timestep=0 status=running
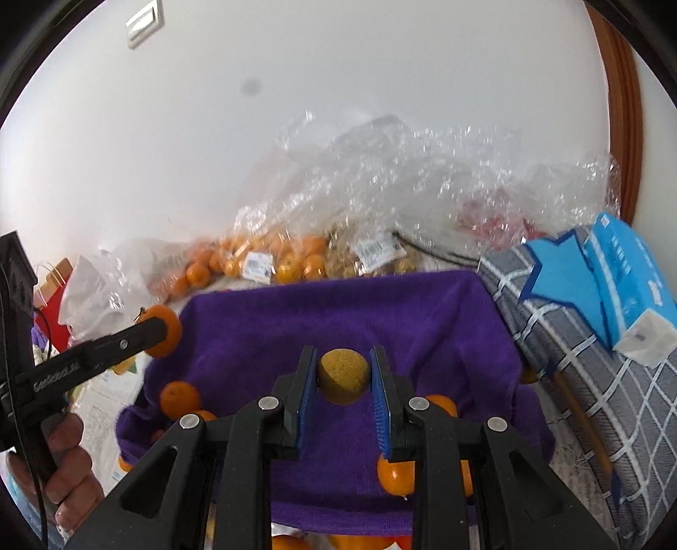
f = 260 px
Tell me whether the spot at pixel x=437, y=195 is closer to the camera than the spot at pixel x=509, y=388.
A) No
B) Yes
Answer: A
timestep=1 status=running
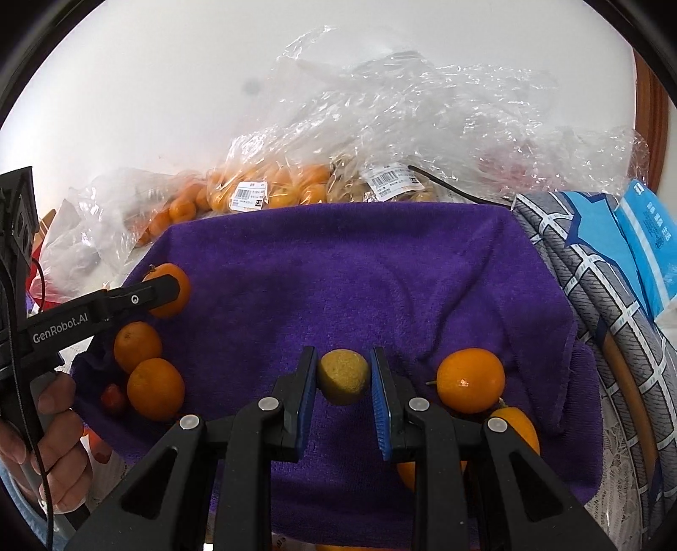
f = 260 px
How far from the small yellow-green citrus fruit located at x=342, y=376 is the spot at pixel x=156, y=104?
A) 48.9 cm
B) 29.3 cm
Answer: A
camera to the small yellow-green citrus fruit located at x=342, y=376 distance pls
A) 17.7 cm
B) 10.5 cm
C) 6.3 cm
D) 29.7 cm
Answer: B
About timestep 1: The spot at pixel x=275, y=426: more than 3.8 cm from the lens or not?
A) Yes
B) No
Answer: A
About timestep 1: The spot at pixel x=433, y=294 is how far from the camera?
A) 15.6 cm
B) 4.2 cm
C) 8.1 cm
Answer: A
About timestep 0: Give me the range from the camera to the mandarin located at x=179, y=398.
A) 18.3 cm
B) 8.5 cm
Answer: A
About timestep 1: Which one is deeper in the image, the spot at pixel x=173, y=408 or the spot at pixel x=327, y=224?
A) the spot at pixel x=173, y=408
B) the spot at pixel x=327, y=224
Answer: B
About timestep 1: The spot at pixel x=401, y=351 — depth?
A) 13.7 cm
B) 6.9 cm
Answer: A
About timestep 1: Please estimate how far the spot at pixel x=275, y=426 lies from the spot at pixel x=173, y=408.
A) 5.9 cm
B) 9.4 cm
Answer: B
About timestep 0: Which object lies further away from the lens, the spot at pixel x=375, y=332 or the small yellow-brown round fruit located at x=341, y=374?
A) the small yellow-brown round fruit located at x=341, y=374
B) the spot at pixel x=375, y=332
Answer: B
